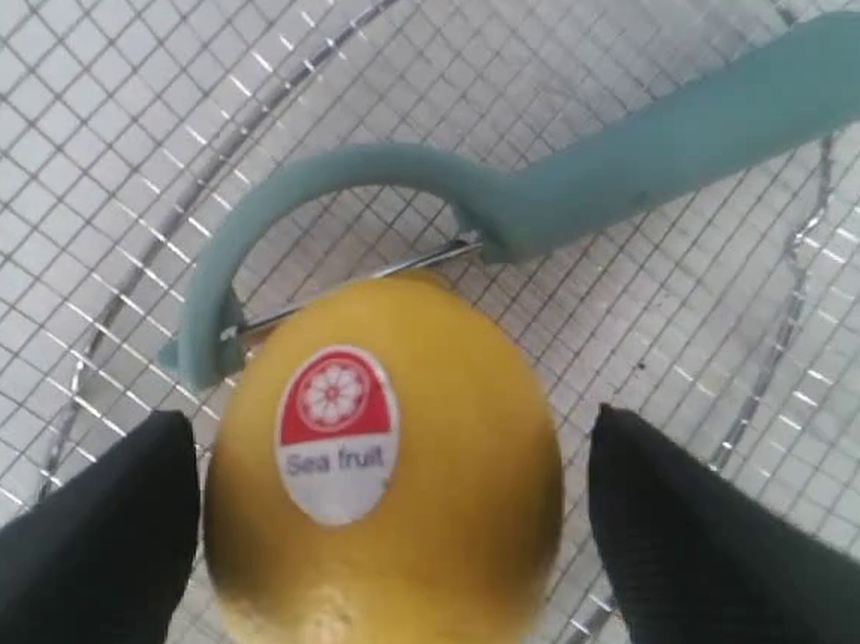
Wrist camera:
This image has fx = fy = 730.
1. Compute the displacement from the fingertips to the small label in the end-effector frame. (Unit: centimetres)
left by 0.8 / up by 1.6 / back by 1.2
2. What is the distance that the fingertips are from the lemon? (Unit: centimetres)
2.2
